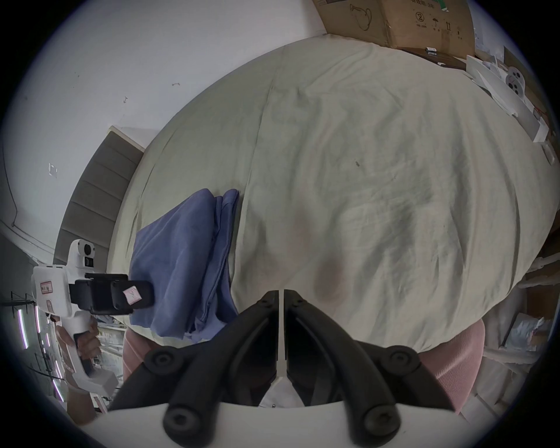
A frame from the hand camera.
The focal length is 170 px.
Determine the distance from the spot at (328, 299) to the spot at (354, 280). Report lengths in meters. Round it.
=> 0.03 meters
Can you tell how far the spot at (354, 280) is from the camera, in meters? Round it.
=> 0.12 meters
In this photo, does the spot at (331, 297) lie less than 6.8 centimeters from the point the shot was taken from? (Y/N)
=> N
